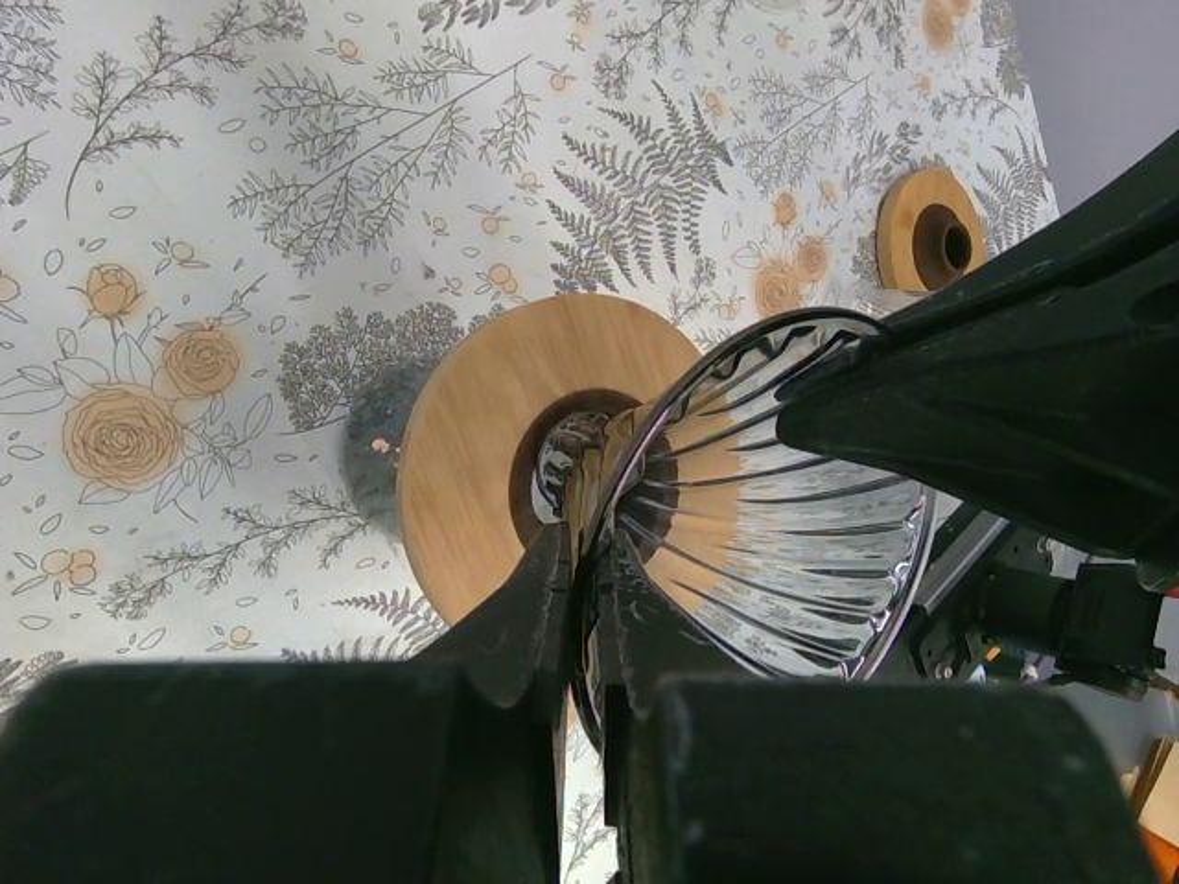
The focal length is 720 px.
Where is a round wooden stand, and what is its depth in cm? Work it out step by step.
Location: (562, 354)
Edges: (406, 548), (621, 300)
Size in pixels = sqrt((621 - 406)**2 + (548 - 300)**2) = 328 px
Actual size ~ 9.9 cm
Distance from the camera = focal length * actual size / size in pixels = 720 * 9.9 / 328 = 21.7 cm
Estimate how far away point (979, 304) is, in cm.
14.6
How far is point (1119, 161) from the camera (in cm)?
62.2
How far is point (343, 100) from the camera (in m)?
0.32
